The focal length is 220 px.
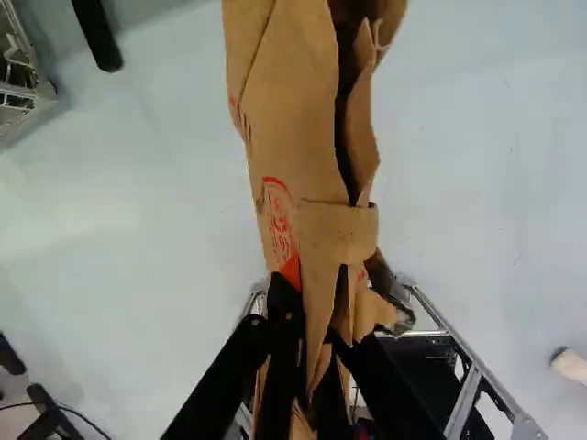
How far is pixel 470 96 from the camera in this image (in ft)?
2.135

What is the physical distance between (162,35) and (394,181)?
33.45 inches

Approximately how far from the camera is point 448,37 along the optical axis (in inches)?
24.06

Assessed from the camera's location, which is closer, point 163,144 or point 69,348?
point 163,144

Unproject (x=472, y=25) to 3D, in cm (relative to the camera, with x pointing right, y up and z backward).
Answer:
(49.0, 58.6, -59.9)

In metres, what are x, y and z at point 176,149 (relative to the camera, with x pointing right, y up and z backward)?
(-0.422, 0.266, -0.732)

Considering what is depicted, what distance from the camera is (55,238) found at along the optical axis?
84.7 centimetres

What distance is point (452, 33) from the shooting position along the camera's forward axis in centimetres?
60.8

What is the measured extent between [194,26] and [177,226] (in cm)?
63.6

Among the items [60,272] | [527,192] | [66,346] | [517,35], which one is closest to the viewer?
[517,35]

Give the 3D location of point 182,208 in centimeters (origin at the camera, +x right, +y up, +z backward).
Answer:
(-43.3, 7.4, -78.8)

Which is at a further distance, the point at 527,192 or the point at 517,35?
the point at 527,192

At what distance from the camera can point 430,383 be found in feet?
1.450

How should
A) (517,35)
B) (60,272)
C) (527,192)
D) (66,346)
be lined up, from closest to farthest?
(517,35)
(527,192)
(60,272)
(66,346)

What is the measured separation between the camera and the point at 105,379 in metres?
1.033

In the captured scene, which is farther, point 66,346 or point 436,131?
point 66,346

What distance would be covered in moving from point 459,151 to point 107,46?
1.127 m

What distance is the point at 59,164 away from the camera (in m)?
0.764

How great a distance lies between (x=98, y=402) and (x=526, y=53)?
2.271 m

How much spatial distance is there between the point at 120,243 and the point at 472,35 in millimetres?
1364

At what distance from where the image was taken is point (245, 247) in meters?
0.817

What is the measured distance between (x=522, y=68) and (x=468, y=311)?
2.718 feet

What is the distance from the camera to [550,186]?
27.93 inches
